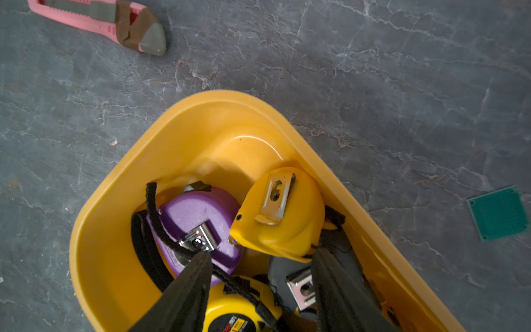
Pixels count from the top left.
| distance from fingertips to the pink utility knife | 0.210 m |
